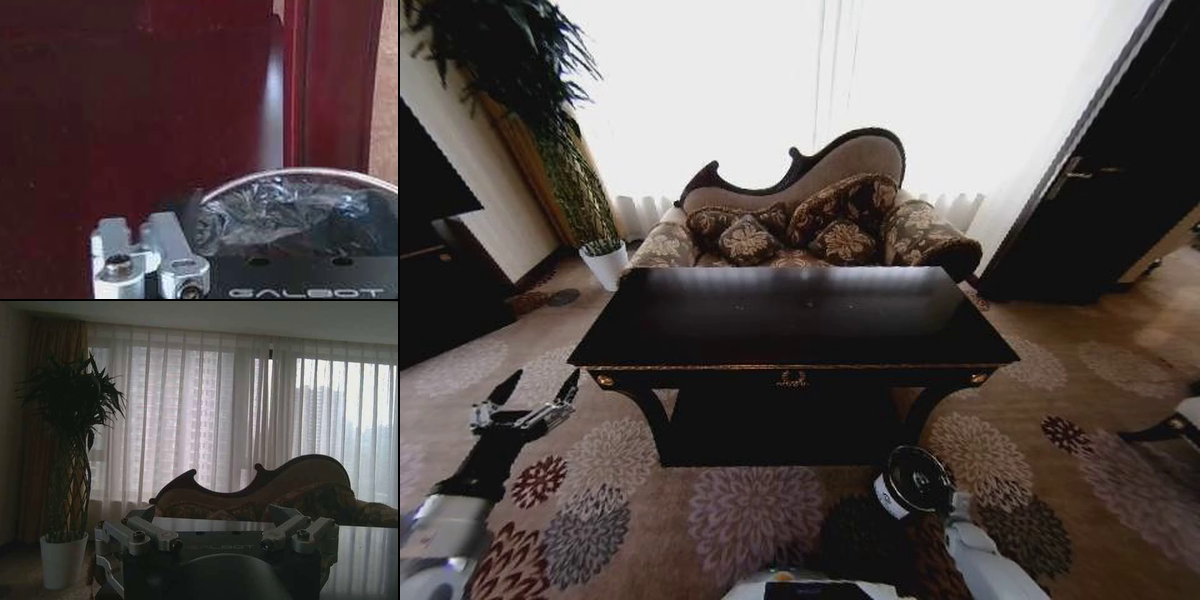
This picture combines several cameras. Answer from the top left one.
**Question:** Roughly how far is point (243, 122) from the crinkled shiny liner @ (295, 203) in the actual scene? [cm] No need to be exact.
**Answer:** Approx. 33cm.

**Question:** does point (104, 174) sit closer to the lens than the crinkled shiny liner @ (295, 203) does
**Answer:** No.

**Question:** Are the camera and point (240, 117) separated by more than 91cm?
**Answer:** No.

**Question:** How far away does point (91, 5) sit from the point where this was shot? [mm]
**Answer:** Approx. 786mm.

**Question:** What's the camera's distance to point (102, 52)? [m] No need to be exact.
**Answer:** Approx. 0.81m.

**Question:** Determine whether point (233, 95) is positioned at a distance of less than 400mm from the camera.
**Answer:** No.

